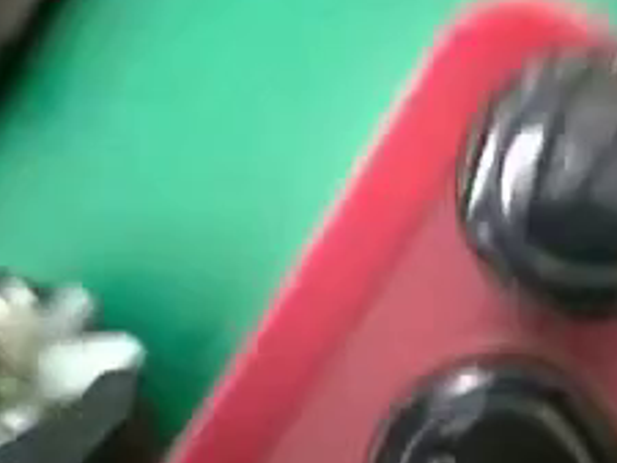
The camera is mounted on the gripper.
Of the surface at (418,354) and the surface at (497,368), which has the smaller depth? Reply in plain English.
The nearer one is the surface at (497,368).
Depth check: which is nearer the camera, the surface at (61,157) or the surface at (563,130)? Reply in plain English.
Pretty sure it's the surface at (563,130).
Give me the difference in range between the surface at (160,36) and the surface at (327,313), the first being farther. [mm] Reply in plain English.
Around 50 millimeters deeper.
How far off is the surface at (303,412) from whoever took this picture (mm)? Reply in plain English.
Its depth is about 258 millimeters.
